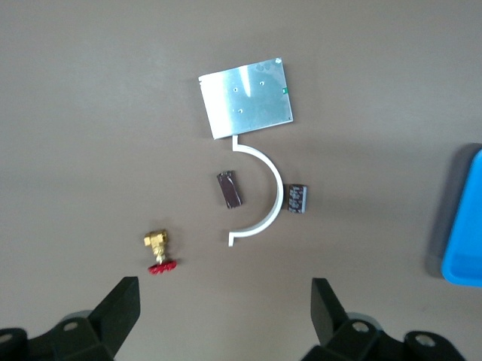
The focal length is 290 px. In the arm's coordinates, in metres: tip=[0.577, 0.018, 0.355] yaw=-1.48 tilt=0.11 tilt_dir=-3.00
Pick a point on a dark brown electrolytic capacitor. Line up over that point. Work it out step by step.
Dark brown electrolytic capacitor: at (227, 180)
Where the gripper would land: (236, 179)
Offset right in the picture ~ -0.016 m
Offset up in the picture ~ 0.003 m
Picture right, in the arm's axes = (cos(yaw), sin(yaw)) = (cos(-1.48), sin(-1.48)) = (0.091, -0.996)
Picture up, in the arm's axes = (-sin(yaw), cos(yaw)) = (0.996, 0.091)
Move = offset right * picture right + offset up * picture up = -0.016 * (0.091, -0.996) + 0.003 * (0.996, 0.091) = (0.002, 0.016) m
Goal = tip + move = (0.577, 0.018) + (0.002, 0.016) = (0.579, 0.034) m
Distance to move = sqrt(0.002**2 + 0.016**2) = 0.016 m
Lined up to begin with (within 0.02 m)? 0.016 < 0.02, so yes
